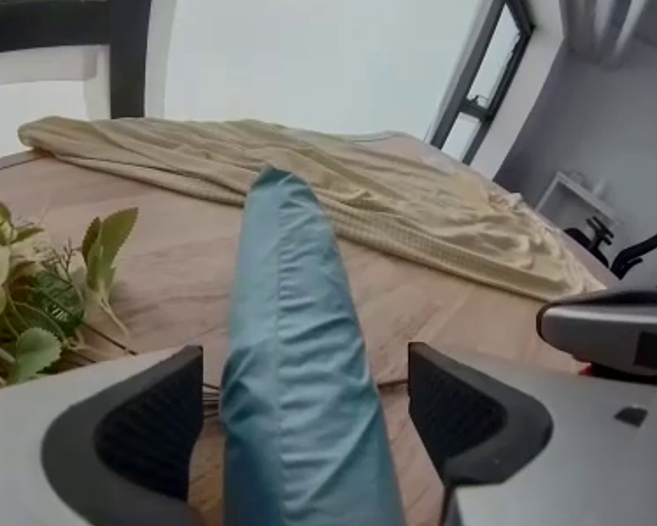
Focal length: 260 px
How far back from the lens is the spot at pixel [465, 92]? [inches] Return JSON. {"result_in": 51.8}
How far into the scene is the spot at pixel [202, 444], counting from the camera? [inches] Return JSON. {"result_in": 4.3}
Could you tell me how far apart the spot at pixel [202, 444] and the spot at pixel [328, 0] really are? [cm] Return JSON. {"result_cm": 98.1}
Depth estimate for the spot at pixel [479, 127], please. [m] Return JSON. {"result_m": 2.034}
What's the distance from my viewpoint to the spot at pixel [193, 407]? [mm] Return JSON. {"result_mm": 74}
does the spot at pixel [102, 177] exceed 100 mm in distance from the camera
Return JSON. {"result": true}
